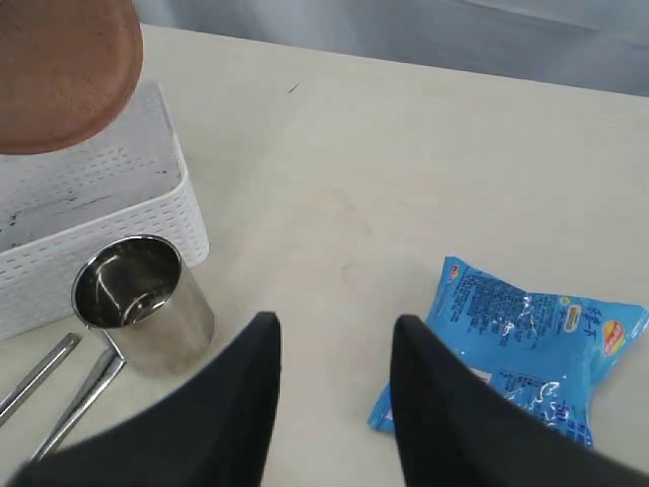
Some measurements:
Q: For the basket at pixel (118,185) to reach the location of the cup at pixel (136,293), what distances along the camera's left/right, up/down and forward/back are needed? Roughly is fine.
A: 2 inches to the right / 3 inches down / 4 inches back.
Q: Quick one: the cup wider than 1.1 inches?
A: Yes.
